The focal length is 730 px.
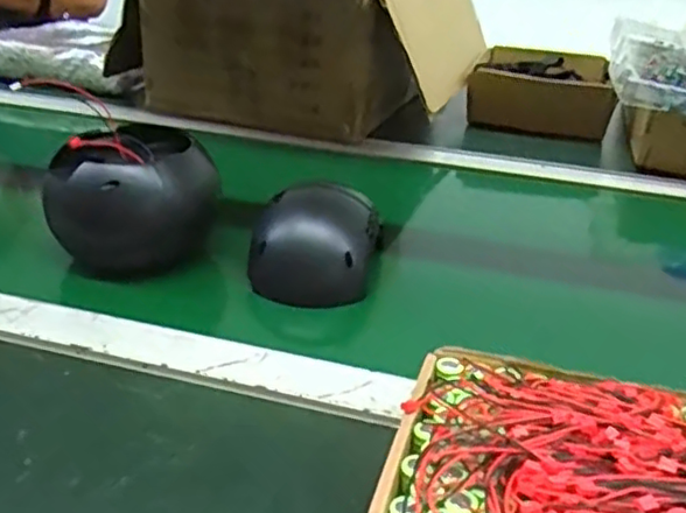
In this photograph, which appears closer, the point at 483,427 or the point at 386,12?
the point at 483,427

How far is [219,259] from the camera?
604 millimetres

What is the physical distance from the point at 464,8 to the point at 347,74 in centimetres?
35.8

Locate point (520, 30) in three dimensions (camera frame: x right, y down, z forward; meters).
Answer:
(0.592, -0.751, 2.411)

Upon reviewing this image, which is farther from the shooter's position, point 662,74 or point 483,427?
point 662,74

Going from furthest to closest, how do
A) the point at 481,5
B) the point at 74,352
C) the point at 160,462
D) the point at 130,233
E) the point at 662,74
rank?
the point at 481,5, the point at 662,74, the point at 130,233, the point at 74,352, the point at 160,462

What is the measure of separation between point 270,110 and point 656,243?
19.22 inches

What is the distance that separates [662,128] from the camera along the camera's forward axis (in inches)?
30.22

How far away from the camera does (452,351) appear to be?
1.269 feet

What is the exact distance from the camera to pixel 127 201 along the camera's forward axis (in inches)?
20.54

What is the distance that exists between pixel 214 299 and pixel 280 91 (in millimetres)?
338

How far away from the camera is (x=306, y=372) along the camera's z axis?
1.473 feet

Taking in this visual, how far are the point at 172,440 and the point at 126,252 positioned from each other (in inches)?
7.90

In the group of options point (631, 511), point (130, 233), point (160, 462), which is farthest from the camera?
point (130, 233)

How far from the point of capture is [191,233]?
567 millimetres

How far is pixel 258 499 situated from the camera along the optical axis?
35.6 centimetres

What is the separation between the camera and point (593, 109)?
34.90 inches

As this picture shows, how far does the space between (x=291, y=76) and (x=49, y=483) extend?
0.58 meters

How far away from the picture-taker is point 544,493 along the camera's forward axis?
11.07 inches

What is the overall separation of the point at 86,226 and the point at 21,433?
0.614 ft

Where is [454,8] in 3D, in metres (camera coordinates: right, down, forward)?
(0.159, -0.355, 1.037)

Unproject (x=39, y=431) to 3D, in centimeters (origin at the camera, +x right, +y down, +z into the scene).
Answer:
(-16.6, 9.6, 39.6)

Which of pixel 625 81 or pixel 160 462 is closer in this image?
pixel 160 462
